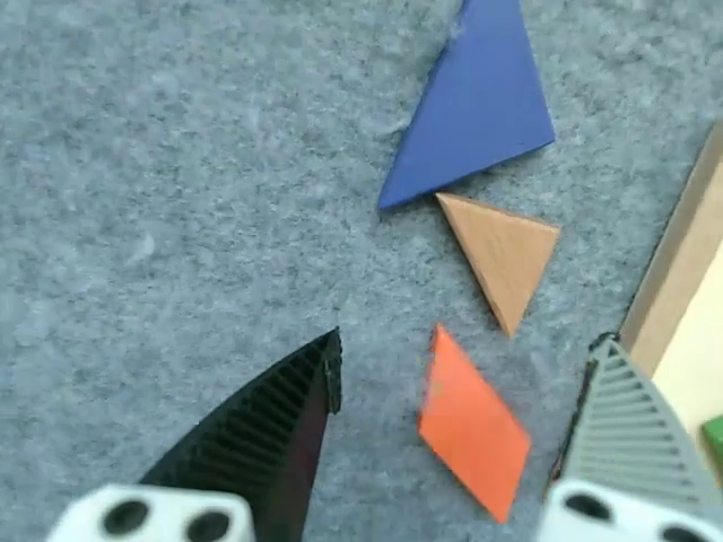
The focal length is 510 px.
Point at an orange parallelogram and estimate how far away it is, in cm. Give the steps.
Position in the image: (475, 424)
Endpoints: (435, 453), (502, 399)
Size in the image = sqrt((502 - 435)^2 + (453 - 399)^2) = 86 px
Real size ≈ 2.6 cm
Distance from the camera = focal length * real size / size in the image = 510 * 2.6 / 86 = 15.4 cm
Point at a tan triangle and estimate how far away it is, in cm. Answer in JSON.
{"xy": [503, 255], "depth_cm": 13.6}
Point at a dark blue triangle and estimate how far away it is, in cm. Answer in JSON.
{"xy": [481, 101], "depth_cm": 12.3}
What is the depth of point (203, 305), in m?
0.151
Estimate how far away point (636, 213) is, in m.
0.141
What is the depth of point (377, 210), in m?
0.141
